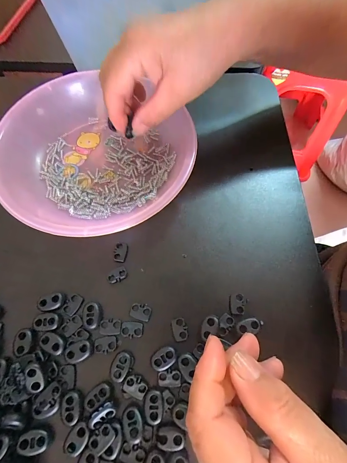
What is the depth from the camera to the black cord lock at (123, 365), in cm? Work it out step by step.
Edge pixels: (129, 352), (112, 380)
True size across the line of sight ≈ 2.6 cm
Size in pixels = √((129 - 112)² + (380 - 352)²) = 33 px
Focal length ≈ 250 px
Depth = focal length × true size / size in pixels = 250 × 2.6 / 33 = 19.7 cm
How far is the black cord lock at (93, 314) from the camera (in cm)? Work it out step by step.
Edge pixels: (91, 302), (91, 330)
True size across the line of sight ≈ 2.4 cm
Size in pixels = 330 - 302 = 28 px
Depth = focal length × true size / size in pixels = 250 × 2.4 / 28 = 21.4 cm
